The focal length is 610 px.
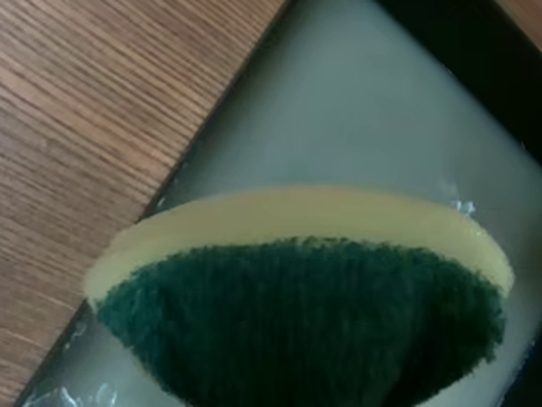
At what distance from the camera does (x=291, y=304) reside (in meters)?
0.073

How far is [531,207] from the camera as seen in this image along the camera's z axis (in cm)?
25.6

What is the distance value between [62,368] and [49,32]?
0.343 ft

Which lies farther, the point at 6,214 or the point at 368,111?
the point at 368,111

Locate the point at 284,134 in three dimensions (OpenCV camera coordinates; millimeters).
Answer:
(5, -24, 217)

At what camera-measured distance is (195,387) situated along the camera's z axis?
7.7cm

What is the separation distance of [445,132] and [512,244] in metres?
0.059

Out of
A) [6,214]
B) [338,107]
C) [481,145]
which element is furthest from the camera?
[481,145]

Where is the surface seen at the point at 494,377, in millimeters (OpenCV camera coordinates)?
(97, 76, 254)

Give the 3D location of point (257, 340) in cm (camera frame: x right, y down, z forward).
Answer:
(-0.2, 1.7, 7.4)

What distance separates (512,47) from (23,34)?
159 mm

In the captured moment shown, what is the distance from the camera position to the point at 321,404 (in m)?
0.073

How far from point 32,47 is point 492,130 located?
0.567 ft

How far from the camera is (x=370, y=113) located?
0.748 ft

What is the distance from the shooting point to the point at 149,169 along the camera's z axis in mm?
204

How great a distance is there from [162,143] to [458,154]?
11.7cm

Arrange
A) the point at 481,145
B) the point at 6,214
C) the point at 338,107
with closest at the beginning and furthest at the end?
1. the point at 6,214
2. the point at 338,107
3. the point at 481,145

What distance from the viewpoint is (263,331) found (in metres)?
0.074

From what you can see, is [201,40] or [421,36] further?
[421,36]

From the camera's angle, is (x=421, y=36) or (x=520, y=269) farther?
(x=520, y=269)

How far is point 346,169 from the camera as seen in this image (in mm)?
226

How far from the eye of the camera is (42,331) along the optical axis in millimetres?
195

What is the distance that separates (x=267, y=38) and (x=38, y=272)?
0.107 m
